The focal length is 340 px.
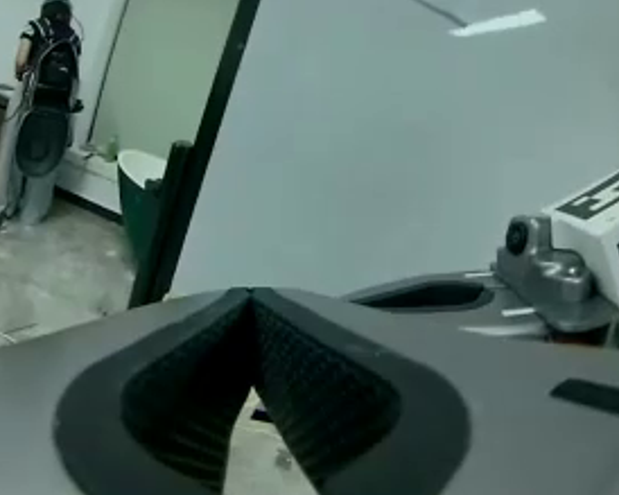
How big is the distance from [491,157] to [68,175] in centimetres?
293.9

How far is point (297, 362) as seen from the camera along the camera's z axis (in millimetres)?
96

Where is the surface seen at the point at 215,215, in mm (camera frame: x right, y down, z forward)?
(-99, -31, 359)

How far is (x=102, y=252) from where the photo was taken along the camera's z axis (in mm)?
2115

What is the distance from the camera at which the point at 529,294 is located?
171mm

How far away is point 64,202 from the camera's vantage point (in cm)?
238.6

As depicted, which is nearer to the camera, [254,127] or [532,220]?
[532,220]

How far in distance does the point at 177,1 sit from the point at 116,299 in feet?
7.079

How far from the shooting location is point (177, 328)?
0.290 feet

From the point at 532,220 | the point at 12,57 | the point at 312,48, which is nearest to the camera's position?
the point at 532,220

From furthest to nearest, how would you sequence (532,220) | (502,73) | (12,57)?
(12,57), (502,73), (532,220)

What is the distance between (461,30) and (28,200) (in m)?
2.554

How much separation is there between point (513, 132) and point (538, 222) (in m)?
0.267

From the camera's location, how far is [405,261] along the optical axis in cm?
41.2

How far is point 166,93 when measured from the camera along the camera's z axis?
222.1cm

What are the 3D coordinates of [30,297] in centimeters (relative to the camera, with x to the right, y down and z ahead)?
(-139.1, 36.0, 147.9)

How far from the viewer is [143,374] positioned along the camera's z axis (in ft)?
0.228

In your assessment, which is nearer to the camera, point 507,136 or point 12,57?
point 507,136

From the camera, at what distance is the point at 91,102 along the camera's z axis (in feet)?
7.161

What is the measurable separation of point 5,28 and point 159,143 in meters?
1.884

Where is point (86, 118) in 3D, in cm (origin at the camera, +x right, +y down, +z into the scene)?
(-178.2, -93.7, 222.8)

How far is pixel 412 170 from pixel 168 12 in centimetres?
257.2
